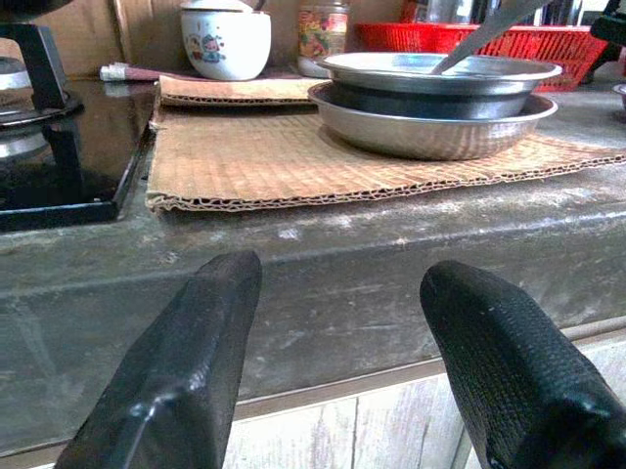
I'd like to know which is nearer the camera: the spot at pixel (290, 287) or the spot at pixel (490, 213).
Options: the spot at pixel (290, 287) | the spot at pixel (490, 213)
the spot at pixel (290, 287)
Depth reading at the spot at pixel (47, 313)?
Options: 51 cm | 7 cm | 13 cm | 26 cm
13 cm
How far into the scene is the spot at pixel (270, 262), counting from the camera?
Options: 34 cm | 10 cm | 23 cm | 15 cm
15 cm
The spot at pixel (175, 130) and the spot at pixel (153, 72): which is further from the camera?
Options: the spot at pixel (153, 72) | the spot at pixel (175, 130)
the spot at pixel (153, 72)
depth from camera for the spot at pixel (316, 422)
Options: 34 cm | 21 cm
21 cm
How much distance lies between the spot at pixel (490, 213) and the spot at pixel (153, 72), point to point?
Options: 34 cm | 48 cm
48 cm
